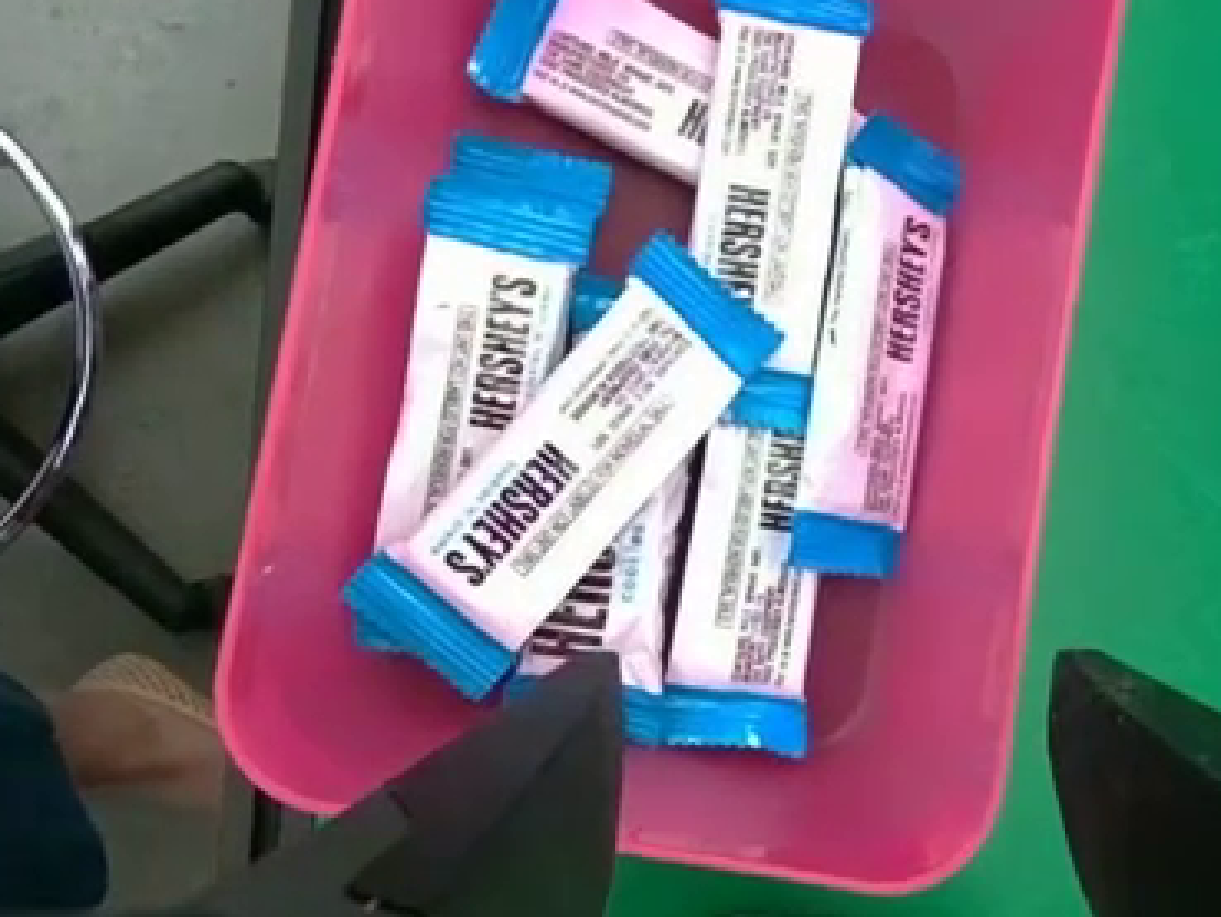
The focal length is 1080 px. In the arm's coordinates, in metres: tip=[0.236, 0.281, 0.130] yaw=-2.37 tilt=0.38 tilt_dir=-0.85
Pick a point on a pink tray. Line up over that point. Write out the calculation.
Pink tray: at (1017, 428)
Where the gripper would land: (784, 617)
Gap right in the picture ~ 0.039 m
Gap up in the picture ~ 0.036 m
Picture right, in the arm's axes = (cos(yaw), sin(yaw)) = (cos(-2.37), sin(-2.37)) = (-0.717, -0.697)
Picture up, in the arm's axes = (-sin(yaw), cos(yaw)) = (0.697, -0.717)
Move = gap right * picture right + gap up * picture up = 0.039 * (-0.717, -0.697) + 0.036 * (0.697, -0.717) = (-0.003, -0.053) m
Goal = tip + move = (0.236, 0.281) + (-0.003, -0.053) = (0.233, 0.228) m
Length of the move = sqrt((-0.003)**2 + (-0.053)**2) = 0.053 m
Lined up before moving (within 0.02 m)? 0.053 >= 0.02, so no
